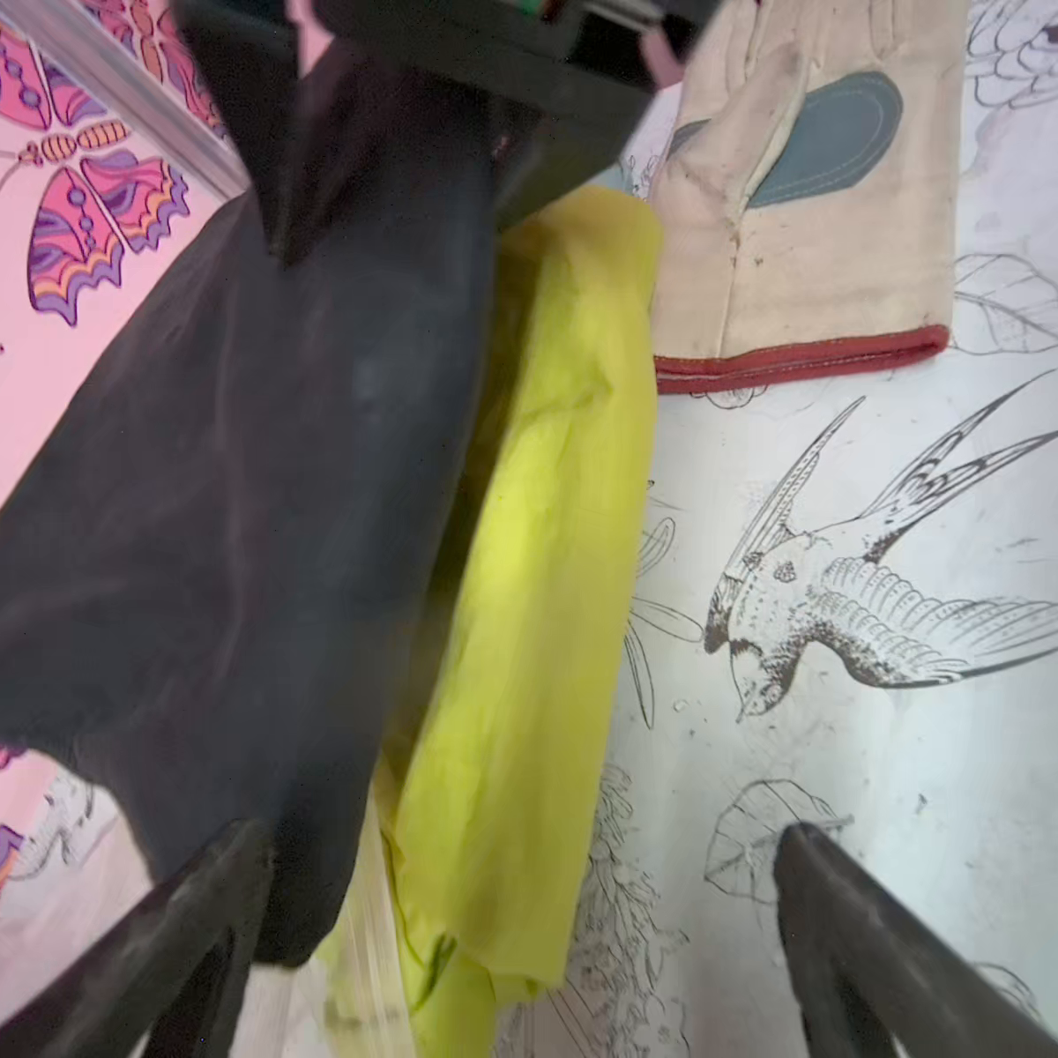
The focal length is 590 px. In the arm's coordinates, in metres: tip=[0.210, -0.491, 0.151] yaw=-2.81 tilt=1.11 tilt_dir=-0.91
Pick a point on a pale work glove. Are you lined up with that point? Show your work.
Pale work glove: at (802, 202)
Going straight down, the gripper lands at: (751, 875)
Gap right in the picture ≈ 0.078 m
Gap up in the picture ≈ 0.244 m
Picture right, in the arm's axes = (cos(yaw), sin(yaw)) = (cos(-2.81), sin(-2.81)) = (-0.946, -0.326)
Picture up, in the arm's axes = (-sin(yaw), cos(yaw)) = (0.326, -0.946)
Move = gap right · picture right + gap up · picture up = 0.078 · (-0.946, -0.326) + 0.244 · (0.326, -0.946) = (0.006, -0.256) m
Target = tip + move = (0.210, -0.491) + (0.006, -0.256) = (0.216, -0.747) m
Length of the move = √(0.006² + (-0.256)²) = 0.256 m
Lined up (within 0.02 m)? 0.256 ≥ 0.02, so no
